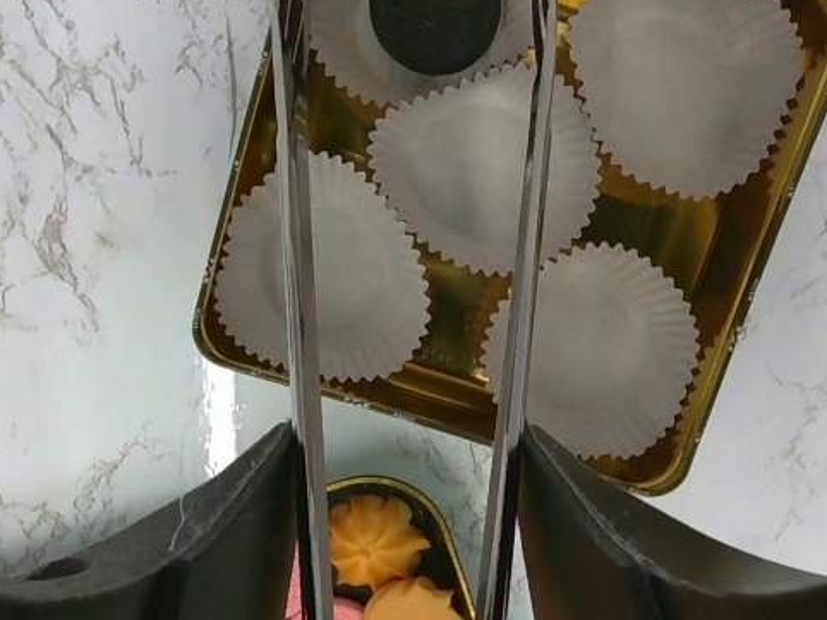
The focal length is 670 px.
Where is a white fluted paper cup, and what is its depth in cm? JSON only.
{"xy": [676, 72], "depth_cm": 22.6}
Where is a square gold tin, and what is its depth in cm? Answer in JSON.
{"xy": [736, 261], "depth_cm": 22.1}
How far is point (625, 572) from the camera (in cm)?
7.1
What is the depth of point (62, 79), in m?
0.257
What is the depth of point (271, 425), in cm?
27.6
